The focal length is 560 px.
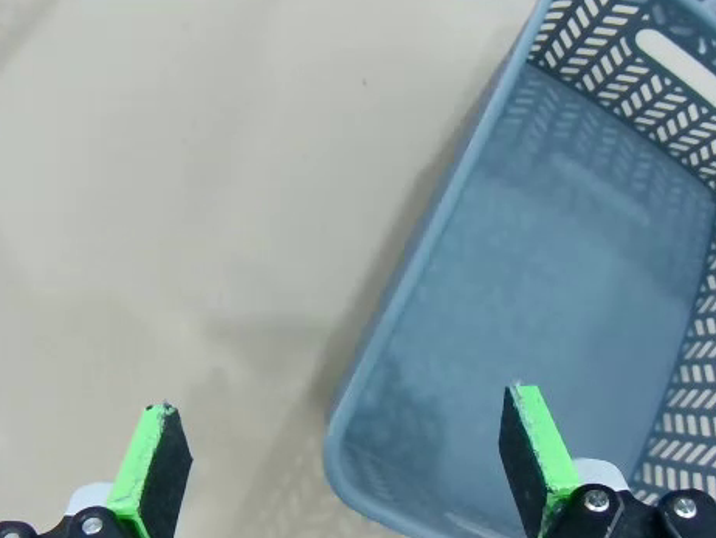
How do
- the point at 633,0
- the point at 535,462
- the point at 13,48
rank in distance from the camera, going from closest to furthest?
the point at 535,462, the point at 633,0, the point at 13,48

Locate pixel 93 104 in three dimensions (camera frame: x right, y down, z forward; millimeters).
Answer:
(-166, -104, 319)

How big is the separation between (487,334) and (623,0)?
21.4 centimetres

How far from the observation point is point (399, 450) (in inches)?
12.10

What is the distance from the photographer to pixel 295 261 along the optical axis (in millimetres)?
321

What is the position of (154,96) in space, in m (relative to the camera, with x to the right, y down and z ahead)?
(-0.127, -0.107, 0.326)

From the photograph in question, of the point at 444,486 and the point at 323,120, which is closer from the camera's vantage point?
the point at 444,486

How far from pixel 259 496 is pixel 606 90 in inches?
13.40

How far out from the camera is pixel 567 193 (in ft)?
1.15

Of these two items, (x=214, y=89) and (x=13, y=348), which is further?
(x=214, y=89)

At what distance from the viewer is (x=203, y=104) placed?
0.33 meters

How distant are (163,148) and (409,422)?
0.22 meters

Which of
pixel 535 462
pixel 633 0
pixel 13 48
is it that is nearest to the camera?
pixel 535 462

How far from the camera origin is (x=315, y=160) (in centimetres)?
33.3

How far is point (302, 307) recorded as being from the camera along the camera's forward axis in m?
0.32

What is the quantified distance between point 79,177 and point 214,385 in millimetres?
149

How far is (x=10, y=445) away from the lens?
0.28 meters

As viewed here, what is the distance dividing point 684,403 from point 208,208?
12.56 inches

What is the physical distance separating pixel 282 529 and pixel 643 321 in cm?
26.4

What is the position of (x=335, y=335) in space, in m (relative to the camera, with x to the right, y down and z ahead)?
(-0.013, 0.037, 0.317)

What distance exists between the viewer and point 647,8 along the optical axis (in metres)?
0.27

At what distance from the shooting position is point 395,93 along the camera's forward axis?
0.35 meters
